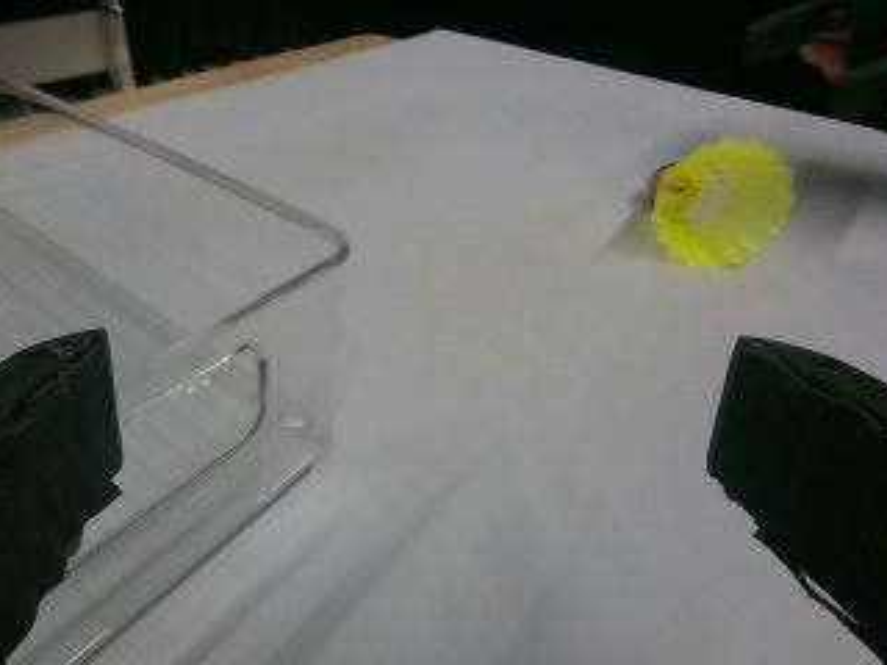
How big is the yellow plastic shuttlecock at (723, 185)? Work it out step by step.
Real size ≈ 6.4 cm
Opposite edges: (723, 139), (723, 264)
Size in the image = 264 - 139 = 125 px
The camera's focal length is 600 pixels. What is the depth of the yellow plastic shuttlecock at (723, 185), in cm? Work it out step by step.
Distance = focal length × real size / size in the image = 600 × 6.4 / 125 = 30.7 cm
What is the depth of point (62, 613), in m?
0.143
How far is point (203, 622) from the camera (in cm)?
15.7
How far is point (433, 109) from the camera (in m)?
0.469
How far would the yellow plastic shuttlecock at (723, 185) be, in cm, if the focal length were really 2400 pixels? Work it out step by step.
Distance = focal length × real size / size in the image = 2400 × 6.4 / 125 = 122.9 cm
